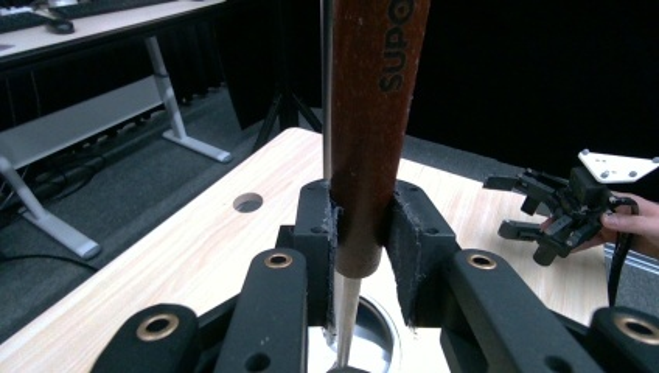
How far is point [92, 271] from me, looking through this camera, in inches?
~49.8 inches.
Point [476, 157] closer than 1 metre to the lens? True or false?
False.
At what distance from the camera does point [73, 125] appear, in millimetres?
~1570 millimetres.
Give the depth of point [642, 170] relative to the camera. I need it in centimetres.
~35.9 centimetres.
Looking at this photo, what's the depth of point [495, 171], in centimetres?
~154.8 centimetres.
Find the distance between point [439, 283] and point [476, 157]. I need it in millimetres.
~1708 millimetres.
